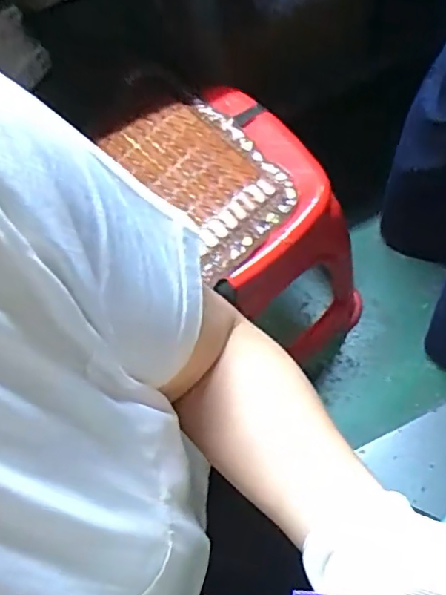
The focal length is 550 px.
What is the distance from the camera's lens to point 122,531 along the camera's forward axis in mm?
244

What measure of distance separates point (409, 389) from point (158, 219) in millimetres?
944

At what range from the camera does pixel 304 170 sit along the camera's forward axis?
2.652 feet

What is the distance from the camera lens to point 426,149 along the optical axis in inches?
34.78

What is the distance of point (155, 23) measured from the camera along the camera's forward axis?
1452 mm

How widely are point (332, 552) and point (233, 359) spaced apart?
0.475 feet

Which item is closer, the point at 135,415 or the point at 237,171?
the point at 135,415

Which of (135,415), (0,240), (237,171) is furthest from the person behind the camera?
(237,171)

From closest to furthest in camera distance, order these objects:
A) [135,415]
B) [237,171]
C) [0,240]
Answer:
[0,240] < [135,415] < [237,171]

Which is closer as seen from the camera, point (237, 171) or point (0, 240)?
point (0, 240)

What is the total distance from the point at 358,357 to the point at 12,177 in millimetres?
1044

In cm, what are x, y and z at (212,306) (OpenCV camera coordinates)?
(-0.3, 1.0, 38.7)

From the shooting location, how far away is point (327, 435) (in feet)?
1.075

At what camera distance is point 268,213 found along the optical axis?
2.574 ft

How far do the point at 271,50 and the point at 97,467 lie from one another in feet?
4.106

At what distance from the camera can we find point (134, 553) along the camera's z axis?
249 mm

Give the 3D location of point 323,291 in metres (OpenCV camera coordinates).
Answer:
(0.223, -0.003, 1.185)

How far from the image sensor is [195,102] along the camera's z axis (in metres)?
0.876

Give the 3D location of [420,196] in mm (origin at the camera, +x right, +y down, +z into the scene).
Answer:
(370, -177, 1022)

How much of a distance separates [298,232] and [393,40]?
56.5 centimetres

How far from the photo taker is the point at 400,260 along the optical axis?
4.050 feet

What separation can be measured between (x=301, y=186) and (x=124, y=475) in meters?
0.612
